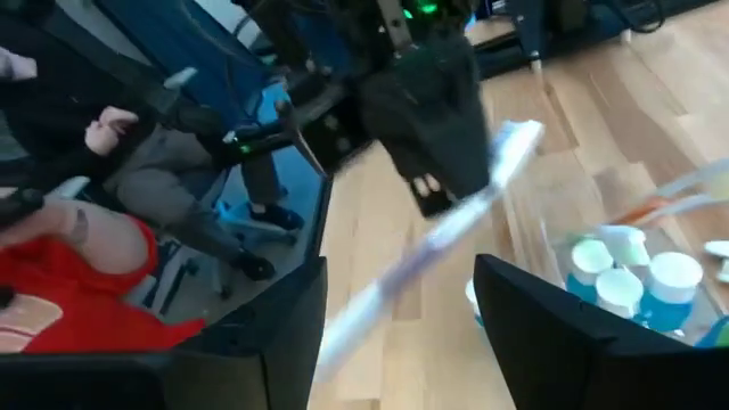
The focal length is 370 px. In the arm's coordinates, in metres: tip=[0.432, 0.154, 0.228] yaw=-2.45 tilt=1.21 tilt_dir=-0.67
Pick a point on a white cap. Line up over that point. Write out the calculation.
White cap: at (677, 271)
Spot straight below the gripper: below the image
Offset right in the image ≈ 0.103 m
Offset up in the image ≈ 0.052 m
Image right, in the arm's axes = (cos(yaw), sin(yaw)) = (cos(-2.45), sin(-2.45)) = (-0.770, -0.638)
Image up, in the arm's axes = (-sin(yaw), cos(yaw)) = (0.638, -0.770)
Move = offset right × image right + offset up × image up = 0.103 × (-0.770, -0.638) + 0.052 × (0.638, -0.770) = (-0.046, -0.106) m
Goal = tip + move = (0.432, 0.154) + (-0.046, -0.106) = (0.386, 0.048) m
Length of the move = √((-0.046)² + (-0.106)²) = 0.116 m
Already lined up (within 0.02 m)? 0.116 ≥ 0.02, so no
